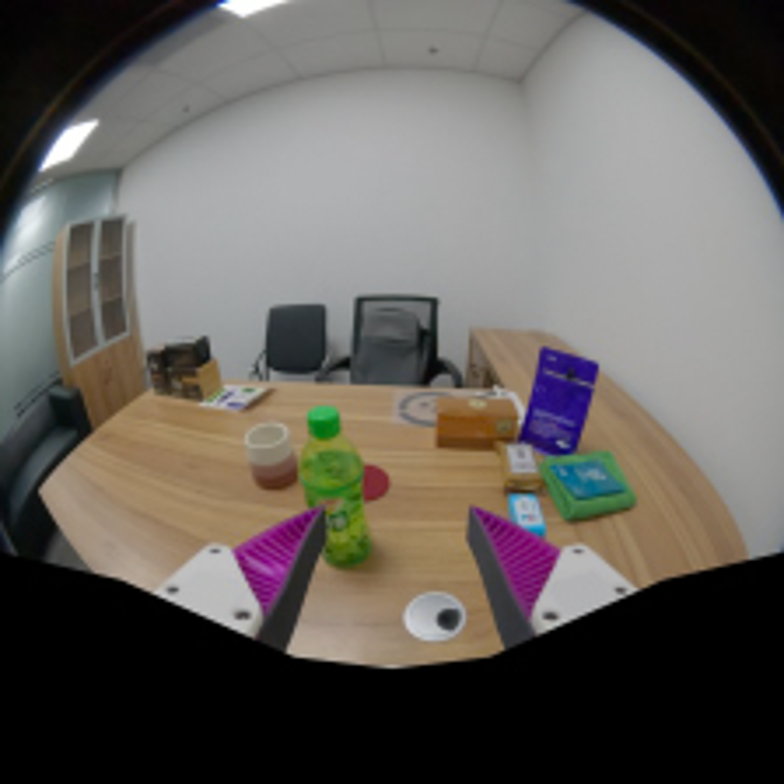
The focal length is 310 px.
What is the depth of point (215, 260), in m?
1.651
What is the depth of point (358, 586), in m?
0.299
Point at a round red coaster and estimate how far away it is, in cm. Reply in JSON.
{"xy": [376, 484], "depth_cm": 46.5}
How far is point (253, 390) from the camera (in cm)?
79.0
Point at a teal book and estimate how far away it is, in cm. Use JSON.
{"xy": [586, 491], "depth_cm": 37.5}
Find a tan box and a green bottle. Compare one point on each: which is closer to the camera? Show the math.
Tan box: pixel (470, 421), depth ≈ 53.0 cm
Green bottle: pixel (334, 495), depth ≈ 28.0 cm
Comparison: 28.0 < 53.0
Answer: green bottle
